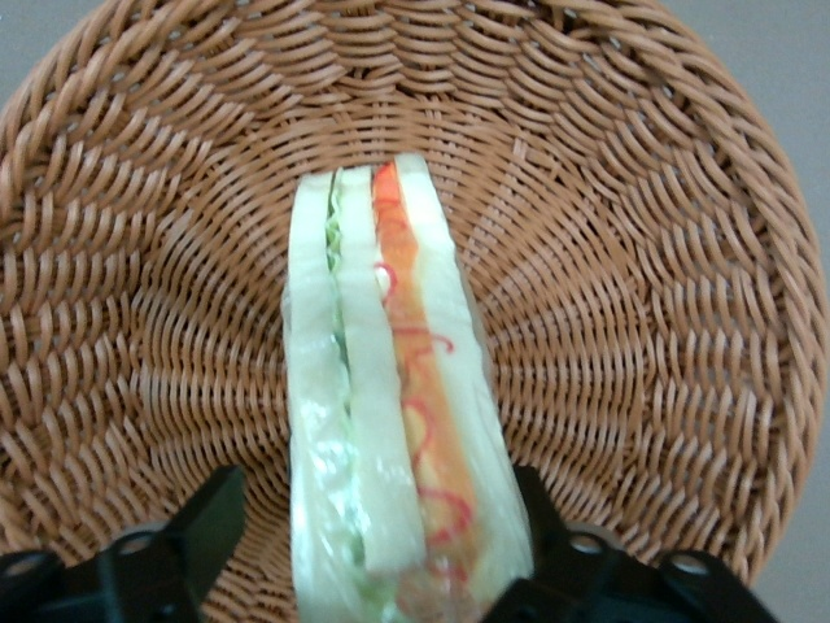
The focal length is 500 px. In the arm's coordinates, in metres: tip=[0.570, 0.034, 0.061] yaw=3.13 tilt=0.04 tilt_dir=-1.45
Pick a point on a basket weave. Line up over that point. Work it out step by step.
Basket weave: at (624, 260)
Where the gripper would land: (389, 430)
Gap right in the image: about 0.095 m
Gap up in the image: about 0.069 m
Image right, in the arm's axes = (cos(yaw), sin(yaw)) = (cos(3.13), sin(3.13)) = (-1.000, 0.012)
Image up, in the arm's axes = (-sin(yaw), cos(yaw)) = (-0.012, -1.000)
Move = gap right * image right + gap up * image up = 0.095 * (-1.000, 0.012) + 0.069 * (-0.012, -1.000) = (-0.096, -0.068) m
Target = tip + move = (0.570, 0.034) + (-0.096, -0.068) = (0.474, -0.034) m
Length of the move = sqrt((-0.096)^2 + (-0.068)^2) = 0.118 m
Lined up before moving (within 0.02 m)? 0.118 >= 0.02, so no
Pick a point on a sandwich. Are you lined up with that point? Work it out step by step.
Sandwich: at (389, 430)
Where the gripper would land: (389, 430)
Gap right in the image: about 0.007 m
Gap up in the image: about 0.034 m
Image right, in the arm's axes = (cos(yaw), sin(yaw)) = (cos(3.13), sin(3.13)) = (-1.000, 0.012)
Image up, in the arm's axes = (-sin(yaw), cos(yaw)) = (-0.012, -1.000)
Move = gap right * image right + gap up * image up = 0.007 * (-1.000, 0.012) + 0.034 * (-0.012, -1.000) = (-0.007, -0.034) m
Target = tip + move = (0.570, 0.034) + (-0.007, -0.034) = (0.563, 0.000) m
Length of the move = sqrt((-0.007)^2 + (-0.034)^2) = 0.035 m
Lined up (within 0.02 m)? 0.035 >= 0.02, so no
